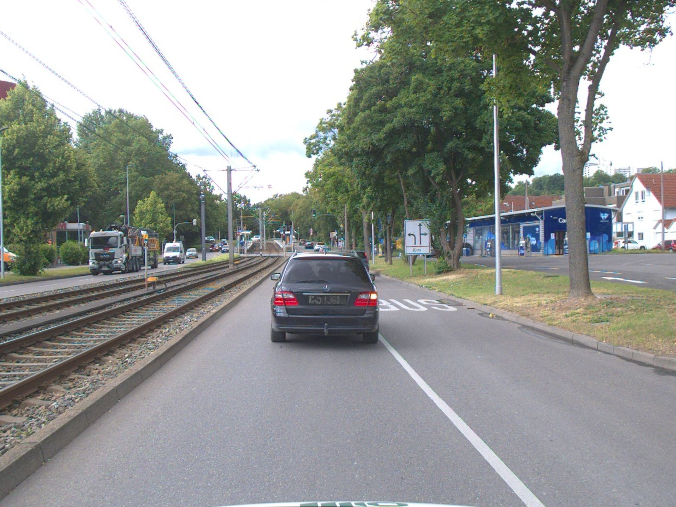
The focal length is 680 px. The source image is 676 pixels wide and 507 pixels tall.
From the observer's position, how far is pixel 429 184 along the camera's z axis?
33964mm

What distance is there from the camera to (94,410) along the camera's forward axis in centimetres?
591

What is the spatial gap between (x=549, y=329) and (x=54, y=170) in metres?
36.4

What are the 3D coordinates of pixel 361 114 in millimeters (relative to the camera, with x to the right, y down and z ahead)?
(1049, -5907, 30423)

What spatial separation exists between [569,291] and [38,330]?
42.6ft

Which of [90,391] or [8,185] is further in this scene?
[8,185]

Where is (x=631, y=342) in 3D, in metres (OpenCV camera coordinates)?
(4.41, 1.27, 10.41)

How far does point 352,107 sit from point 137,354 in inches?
924

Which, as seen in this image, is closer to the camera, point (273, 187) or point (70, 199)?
point (70, 199)

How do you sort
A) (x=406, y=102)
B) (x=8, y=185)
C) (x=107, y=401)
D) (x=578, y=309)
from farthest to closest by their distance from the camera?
(x=8, y=185), (x=406, y=102), (x=578, y=309), (x=107, y=401)

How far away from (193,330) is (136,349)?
5.70ft

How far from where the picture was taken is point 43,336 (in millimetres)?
11029

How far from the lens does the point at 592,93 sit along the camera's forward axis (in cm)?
1591

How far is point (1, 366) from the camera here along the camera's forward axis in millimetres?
8800

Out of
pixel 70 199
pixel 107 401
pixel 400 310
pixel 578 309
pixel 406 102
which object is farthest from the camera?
pixel 70 199

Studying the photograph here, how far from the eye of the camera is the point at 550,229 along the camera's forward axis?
62234 mm

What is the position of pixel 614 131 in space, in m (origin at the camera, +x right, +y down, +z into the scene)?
(6.17, -2.61, 15.42)

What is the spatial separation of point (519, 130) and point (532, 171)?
9.49ft

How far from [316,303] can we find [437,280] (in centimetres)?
1876

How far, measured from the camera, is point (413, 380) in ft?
27.3

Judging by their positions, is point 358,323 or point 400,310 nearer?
point 358,323

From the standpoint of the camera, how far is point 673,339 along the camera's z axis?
991 cm

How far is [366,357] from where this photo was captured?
993 cm
